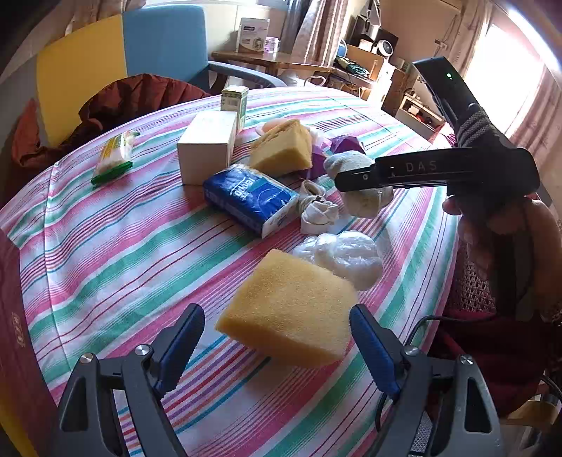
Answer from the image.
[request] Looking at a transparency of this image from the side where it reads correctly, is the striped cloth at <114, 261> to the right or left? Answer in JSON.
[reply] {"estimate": "left"}
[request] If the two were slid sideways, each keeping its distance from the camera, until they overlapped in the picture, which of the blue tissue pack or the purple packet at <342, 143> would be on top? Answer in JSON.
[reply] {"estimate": "the blue tissue pack"}
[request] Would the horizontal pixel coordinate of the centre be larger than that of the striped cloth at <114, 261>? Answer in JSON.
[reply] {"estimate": "yes"}
